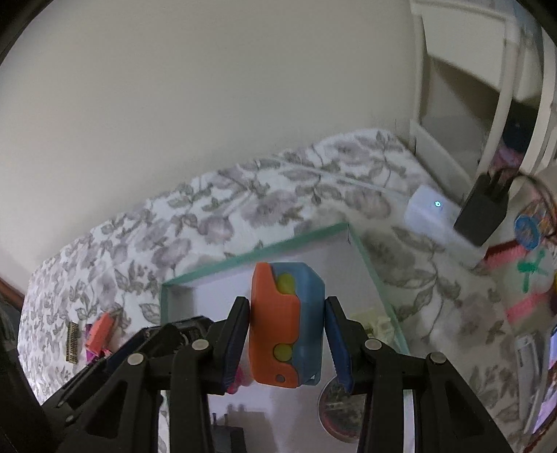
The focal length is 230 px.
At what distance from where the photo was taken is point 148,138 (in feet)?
1.088

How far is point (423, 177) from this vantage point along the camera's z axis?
0.277m

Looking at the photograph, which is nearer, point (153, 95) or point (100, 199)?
point (153, 95)

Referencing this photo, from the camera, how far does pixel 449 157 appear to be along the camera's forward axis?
281 millimetres

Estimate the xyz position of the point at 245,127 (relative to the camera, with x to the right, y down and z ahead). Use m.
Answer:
(-0.057, -0.170, 0.356)

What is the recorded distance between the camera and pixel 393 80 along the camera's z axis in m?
0.307

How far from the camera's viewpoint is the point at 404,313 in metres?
0.182

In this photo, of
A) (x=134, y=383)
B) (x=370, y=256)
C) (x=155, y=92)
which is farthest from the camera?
(x=155, y=92)

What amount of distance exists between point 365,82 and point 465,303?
0.367 meters

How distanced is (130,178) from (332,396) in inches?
18.84

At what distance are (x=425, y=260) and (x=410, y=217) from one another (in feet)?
0.179

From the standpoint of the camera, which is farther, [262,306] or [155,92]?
[155,92]

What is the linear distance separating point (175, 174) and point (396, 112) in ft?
1.459

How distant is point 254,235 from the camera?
0.280 meters

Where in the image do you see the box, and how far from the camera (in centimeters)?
(258,254), 23.5 centimeters

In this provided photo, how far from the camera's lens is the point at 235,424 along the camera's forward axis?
0.149 meters

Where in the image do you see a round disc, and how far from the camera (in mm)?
[335, 413], 124 mm

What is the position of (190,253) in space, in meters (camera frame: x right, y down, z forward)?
(-0.119, 0.035, 0.289)

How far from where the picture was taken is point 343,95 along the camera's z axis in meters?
0.331
